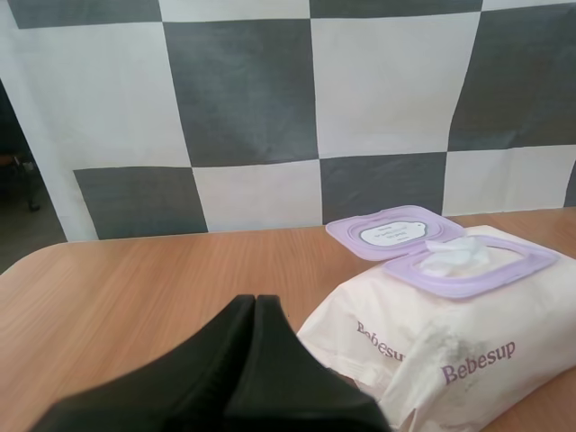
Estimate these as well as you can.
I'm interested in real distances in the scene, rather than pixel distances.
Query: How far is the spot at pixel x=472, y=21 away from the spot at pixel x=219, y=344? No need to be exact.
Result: 37 cm
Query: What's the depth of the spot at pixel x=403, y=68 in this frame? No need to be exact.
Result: 36 cm
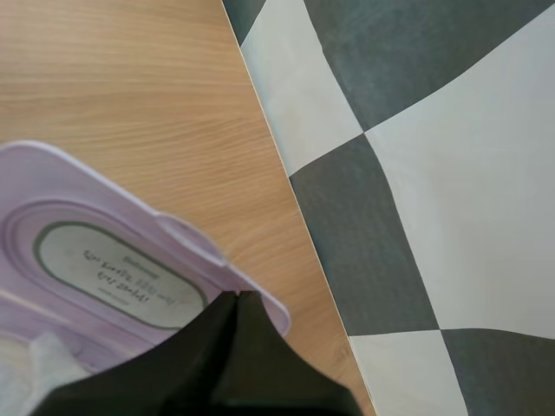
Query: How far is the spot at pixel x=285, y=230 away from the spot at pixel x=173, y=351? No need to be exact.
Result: 23 cm
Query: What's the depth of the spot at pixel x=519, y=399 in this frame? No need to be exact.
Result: 19 cm
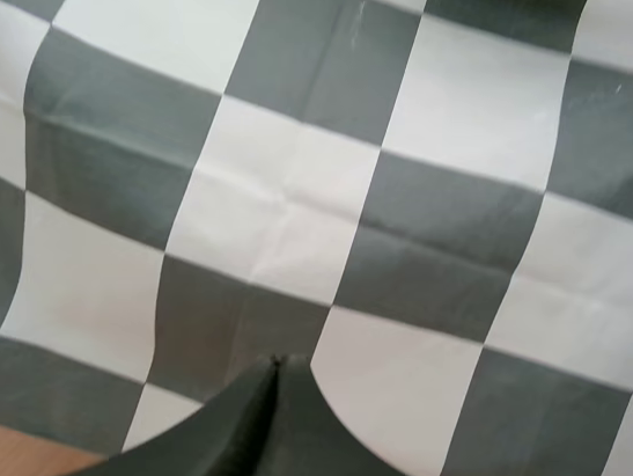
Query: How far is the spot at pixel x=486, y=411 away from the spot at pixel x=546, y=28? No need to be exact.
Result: 39 cm
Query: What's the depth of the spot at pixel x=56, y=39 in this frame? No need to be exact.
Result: 40 cm
